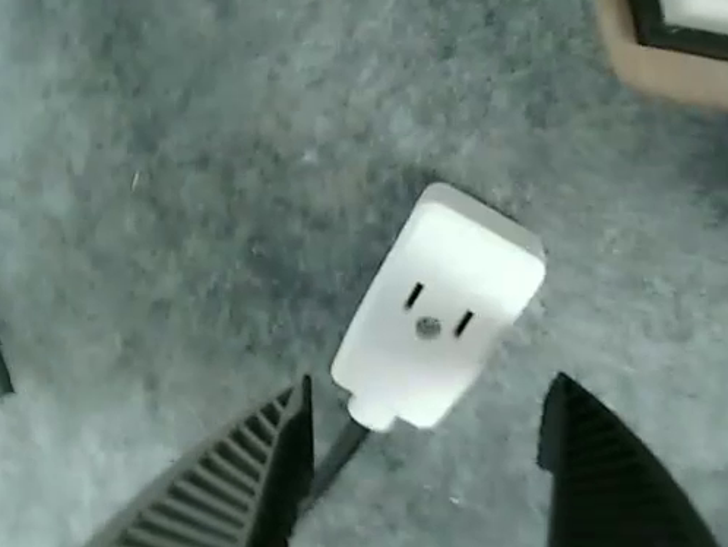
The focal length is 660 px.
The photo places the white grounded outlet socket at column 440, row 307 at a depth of 5.6 inches.
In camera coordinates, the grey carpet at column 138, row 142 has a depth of 6.4 inches.
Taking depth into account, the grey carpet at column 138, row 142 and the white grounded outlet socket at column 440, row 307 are 3.3 inches apart.
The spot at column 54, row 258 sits 6.9 inches from the camera.
